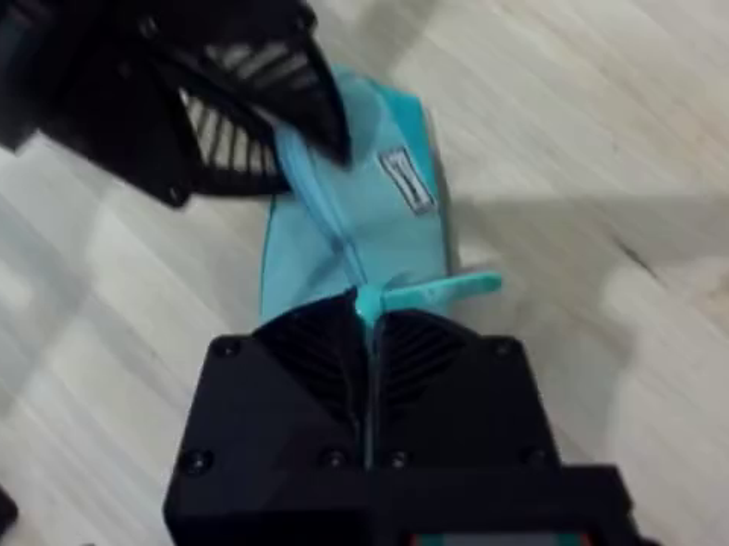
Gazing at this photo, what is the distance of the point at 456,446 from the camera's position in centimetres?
11.8

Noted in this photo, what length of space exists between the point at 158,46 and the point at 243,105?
0.035m

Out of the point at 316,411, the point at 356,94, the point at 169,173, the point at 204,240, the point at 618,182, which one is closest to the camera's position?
the point at 316,411

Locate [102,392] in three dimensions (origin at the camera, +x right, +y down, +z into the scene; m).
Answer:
(-0.165, 0.075, 0.349)

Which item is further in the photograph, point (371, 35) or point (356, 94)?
point (371, 35)

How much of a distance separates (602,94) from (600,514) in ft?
0.793

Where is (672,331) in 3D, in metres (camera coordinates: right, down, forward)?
(0.156, 0.030, 0.282)

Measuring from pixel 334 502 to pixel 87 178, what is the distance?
310 mm

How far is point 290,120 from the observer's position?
0.207 m

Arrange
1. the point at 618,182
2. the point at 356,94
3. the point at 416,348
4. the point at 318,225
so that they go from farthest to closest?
the point at 618,182 > the point at 356,94 > the point at 318,225 > the point at 416,348

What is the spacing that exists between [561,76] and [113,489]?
1.180ft

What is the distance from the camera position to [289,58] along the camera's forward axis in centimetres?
19.0

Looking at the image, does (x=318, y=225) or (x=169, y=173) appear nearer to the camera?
(x=169, y=173)

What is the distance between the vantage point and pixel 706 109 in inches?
10.73

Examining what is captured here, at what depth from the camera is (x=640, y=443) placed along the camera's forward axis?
28.9cm

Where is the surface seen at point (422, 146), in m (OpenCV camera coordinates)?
(0.029, -0.063, 0.276)

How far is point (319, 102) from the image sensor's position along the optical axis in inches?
8.07

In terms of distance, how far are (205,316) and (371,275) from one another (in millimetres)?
150

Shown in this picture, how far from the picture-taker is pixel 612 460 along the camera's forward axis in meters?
0.293

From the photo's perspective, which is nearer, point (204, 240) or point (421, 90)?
point (421, 90)

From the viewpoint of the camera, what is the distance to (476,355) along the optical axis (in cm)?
14.6

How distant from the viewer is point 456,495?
10.0 cm

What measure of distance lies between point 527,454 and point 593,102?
8.72 inches
